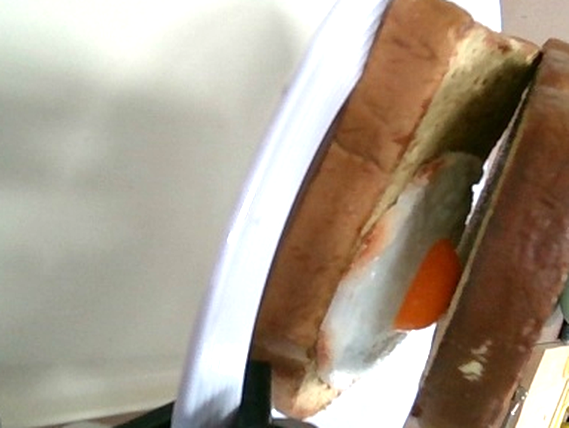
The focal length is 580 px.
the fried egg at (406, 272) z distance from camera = 17.8 centimeters.
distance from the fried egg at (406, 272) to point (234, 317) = 7.0 centimeters.
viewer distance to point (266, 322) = 16.6 centimeters.
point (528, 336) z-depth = 15.1 centimeters.
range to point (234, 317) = 12.7 centimeters.
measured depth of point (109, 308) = 22.8 centimeters.
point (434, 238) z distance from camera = 17.9 centimeters.
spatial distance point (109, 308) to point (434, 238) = 12.9 centimeters.
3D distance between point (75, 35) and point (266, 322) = 11.1 centimeters.
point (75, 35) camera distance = 18.4 centimeters.
